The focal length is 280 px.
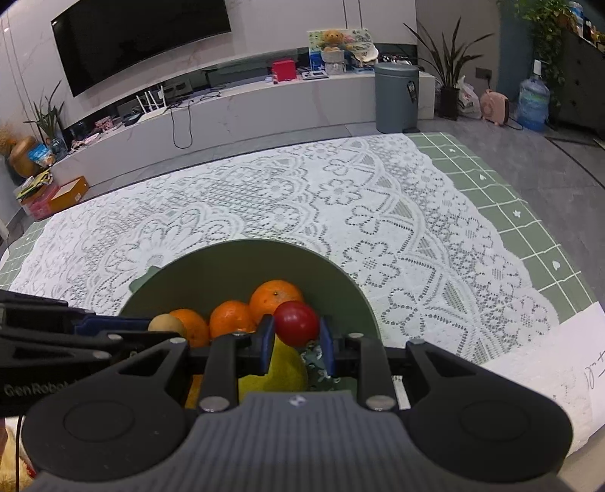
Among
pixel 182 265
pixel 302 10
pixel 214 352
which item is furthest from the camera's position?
pixel 302 10

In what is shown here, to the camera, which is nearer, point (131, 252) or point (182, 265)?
point (182, 265)

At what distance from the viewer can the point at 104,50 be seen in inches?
44.82

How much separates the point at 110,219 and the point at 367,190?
470 millimetres

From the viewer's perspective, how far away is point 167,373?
0.068 meters

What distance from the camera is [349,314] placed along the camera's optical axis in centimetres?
19.3

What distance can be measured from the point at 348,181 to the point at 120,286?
36.6 centimetres

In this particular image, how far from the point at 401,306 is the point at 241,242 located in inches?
6.35

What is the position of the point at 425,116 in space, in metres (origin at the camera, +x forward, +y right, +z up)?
(1.563, 0.828, 0.901)

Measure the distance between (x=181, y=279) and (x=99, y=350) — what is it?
0.138 meters

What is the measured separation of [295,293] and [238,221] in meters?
0.202

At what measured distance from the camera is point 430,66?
4.796ft

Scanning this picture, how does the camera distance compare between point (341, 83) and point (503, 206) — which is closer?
point (503, 206)

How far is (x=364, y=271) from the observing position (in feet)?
0.975

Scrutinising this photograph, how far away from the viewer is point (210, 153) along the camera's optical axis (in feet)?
5.253

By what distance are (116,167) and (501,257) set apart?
6.939 ft

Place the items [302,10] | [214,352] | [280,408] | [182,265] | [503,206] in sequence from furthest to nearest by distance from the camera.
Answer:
[302,10], [503,206], [182,265], [214,352], [280,408]

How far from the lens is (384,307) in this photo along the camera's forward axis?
262 mm

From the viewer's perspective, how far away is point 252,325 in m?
0.231

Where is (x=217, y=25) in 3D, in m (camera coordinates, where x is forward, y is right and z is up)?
(1.219, -0.481, 1.353)

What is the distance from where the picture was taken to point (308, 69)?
156.5cm

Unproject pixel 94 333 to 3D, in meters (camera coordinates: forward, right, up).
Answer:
(0.133, -0.122, -0.047)

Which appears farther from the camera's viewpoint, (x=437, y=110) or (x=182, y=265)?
(x=437, y=110)
